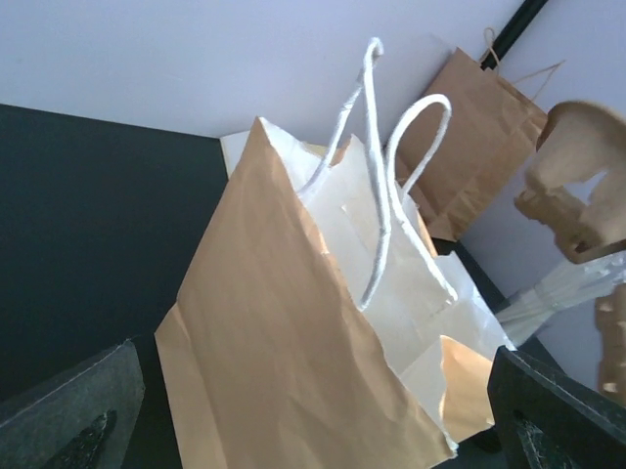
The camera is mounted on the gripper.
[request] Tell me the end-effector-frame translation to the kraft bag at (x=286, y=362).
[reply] 1.7 cm left, 8.1 cm down, 8.8 cm forward
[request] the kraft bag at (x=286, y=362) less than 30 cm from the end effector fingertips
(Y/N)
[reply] Y
